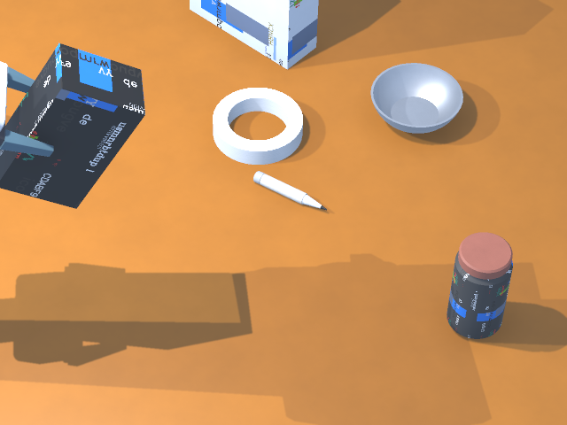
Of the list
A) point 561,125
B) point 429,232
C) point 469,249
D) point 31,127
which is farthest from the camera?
point 561,125

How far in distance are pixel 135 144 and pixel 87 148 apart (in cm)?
38.1

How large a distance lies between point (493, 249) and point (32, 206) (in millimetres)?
566

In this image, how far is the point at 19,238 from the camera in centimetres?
188.6

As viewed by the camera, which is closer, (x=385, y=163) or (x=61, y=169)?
(x=61, y=169)

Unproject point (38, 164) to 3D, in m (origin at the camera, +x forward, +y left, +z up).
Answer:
(1.622, 0.250, 0.049)

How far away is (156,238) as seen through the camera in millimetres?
1890

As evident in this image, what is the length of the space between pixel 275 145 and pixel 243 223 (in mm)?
117

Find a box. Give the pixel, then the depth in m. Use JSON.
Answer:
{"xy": [73, 121], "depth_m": 1.580}

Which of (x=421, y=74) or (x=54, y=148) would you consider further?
(x=421, y=74)

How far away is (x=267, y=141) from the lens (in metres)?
1.967

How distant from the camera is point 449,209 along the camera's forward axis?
193.0cm

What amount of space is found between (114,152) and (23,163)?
9.3 cm

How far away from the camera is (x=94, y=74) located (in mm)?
1579

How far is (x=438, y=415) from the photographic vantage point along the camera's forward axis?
1730mm

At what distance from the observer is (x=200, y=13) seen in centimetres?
215.1

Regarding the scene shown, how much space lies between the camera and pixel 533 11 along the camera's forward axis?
7.138ft

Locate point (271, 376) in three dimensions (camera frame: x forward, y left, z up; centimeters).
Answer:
(176.0, 1.3, -18.2)
